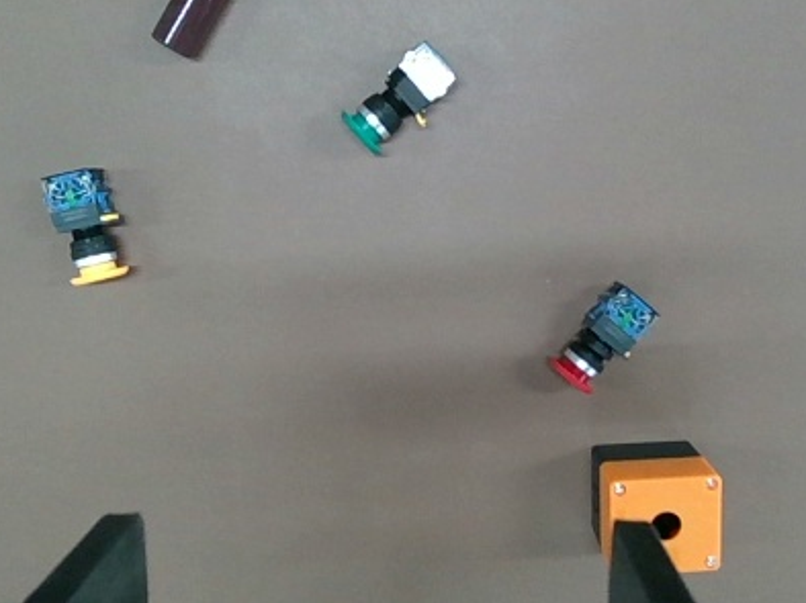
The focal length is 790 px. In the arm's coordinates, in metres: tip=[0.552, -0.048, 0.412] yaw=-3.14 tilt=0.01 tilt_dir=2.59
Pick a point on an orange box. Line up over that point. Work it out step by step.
Orange box: at (665, 485)
Where the gripper would land: (413, 263)
Offset right in the image ≈ 0.171 m
Offset up in the image ≈ -0.147 m
Image right, in the arm's axes = (cos(yaw), sin(yaw)) = (cos(-3.14), sin(-3.14)) = (-1.000, -0.002)
Image up, in the arm's axes = (-sin(yaw), cos(yaw)) = (0.002, -1.000)
Move = offset right · image right + offset up · image up = 0.171 · (-1.000, -0.002) + (-0.147) · (0.002, -1.000) = (-0.171, 0.147) m
Target = tip + move = (0.552, -0.048) + (-0.171, 0.147) = (0.381, 0.099) m
Length of the move = √((-0.171)² + 0.147²) = 0.225 m
Lined up to begin with (within 0.02 m)? 0.225 ≥ 0.02, so no
